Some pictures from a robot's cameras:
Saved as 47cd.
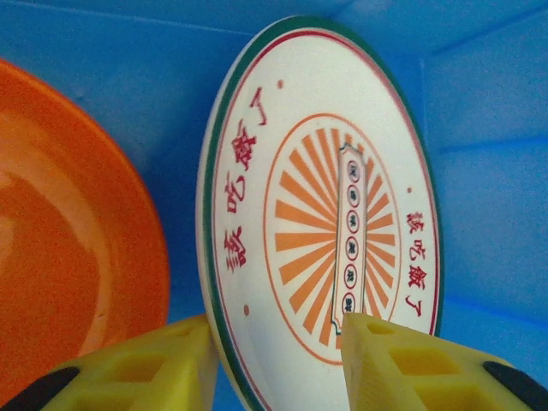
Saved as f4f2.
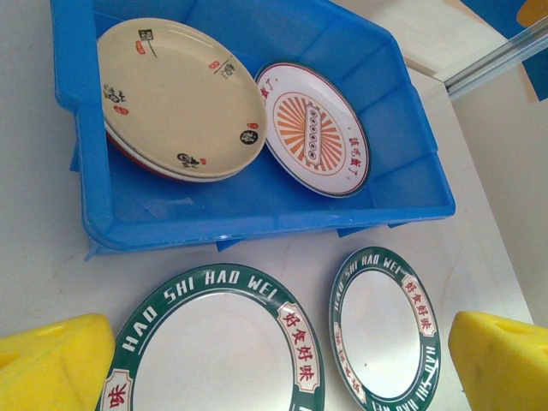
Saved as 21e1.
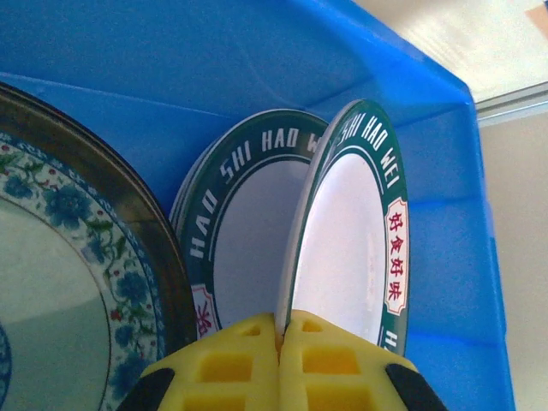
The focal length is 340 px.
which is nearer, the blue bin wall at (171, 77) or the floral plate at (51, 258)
the floral plate
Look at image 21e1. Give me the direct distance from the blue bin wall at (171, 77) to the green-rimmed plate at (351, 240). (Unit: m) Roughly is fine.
~0.12 meters
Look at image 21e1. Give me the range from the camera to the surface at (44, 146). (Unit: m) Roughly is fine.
~0.10 meters
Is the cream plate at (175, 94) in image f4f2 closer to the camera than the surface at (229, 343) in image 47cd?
no
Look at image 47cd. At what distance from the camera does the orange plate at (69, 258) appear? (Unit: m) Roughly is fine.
~0.11 meters
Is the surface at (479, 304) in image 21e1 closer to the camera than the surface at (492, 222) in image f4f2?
yes
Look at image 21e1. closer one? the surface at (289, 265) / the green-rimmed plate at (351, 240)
the surface at (289, 265)
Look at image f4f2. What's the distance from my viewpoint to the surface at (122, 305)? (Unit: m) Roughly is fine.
~0.23 meters
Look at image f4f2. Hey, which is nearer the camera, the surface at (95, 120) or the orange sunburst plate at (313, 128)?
the surface at (95, 120)
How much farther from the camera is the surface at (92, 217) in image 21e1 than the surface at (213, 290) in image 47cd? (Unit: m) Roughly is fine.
0.03 meters
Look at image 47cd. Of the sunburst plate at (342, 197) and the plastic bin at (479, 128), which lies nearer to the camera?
the sunburst plate
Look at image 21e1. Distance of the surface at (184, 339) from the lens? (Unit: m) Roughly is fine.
~0.12 meters
